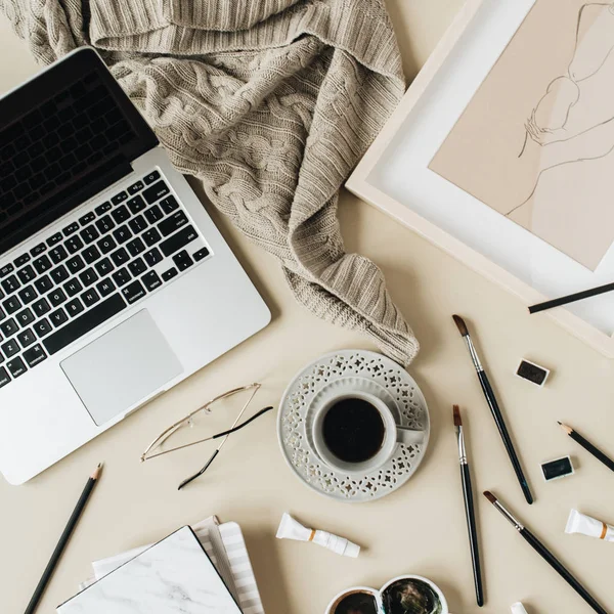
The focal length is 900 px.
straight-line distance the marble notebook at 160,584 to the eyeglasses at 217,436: 15.6 cm.
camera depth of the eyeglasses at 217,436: 92.5 cm.
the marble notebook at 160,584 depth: 89.6 cm.
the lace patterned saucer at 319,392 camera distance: 91.1 cm.
